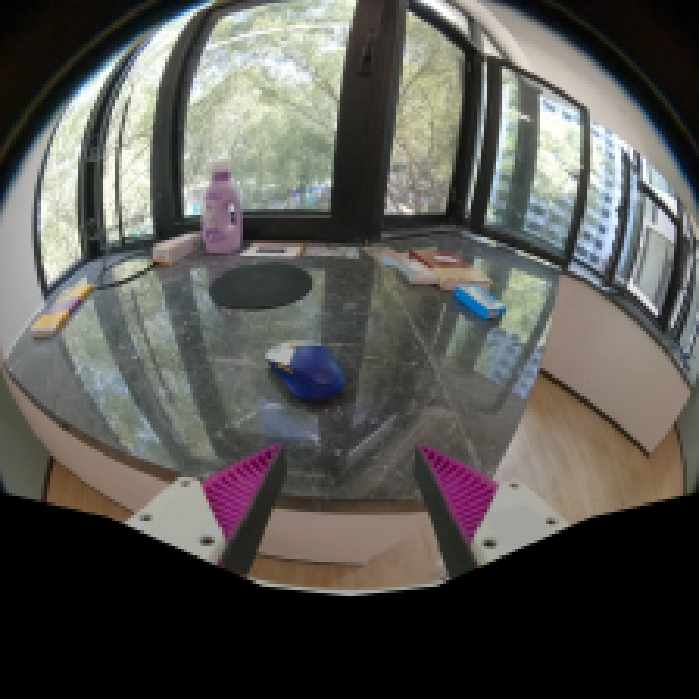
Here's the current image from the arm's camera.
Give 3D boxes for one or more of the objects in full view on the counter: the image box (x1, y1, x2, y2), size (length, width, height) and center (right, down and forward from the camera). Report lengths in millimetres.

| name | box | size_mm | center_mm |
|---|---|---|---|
| blue computer mouse | [265, 340, 346, 403] | [91, 58, 37] | [-52, 27, 322] |

